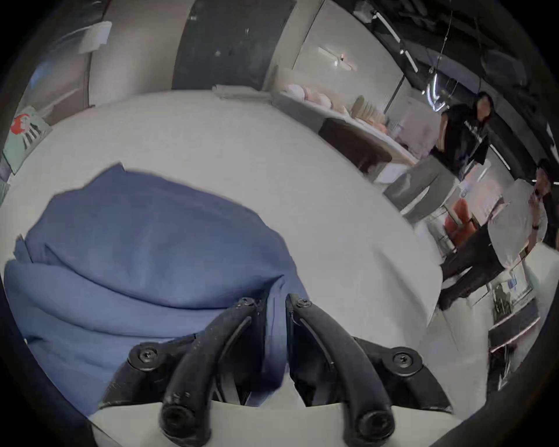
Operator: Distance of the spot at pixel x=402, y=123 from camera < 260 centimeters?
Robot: no
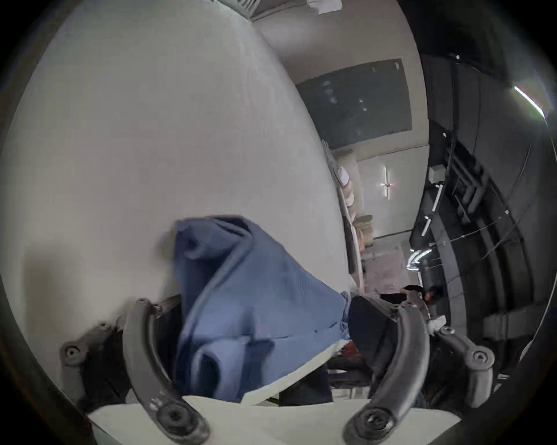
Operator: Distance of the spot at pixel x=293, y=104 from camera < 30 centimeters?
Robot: no
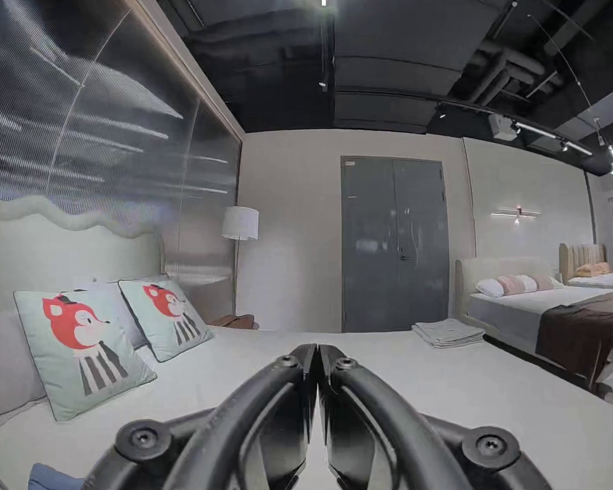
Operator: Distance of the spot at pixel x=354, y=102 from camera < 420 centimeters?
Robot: yes
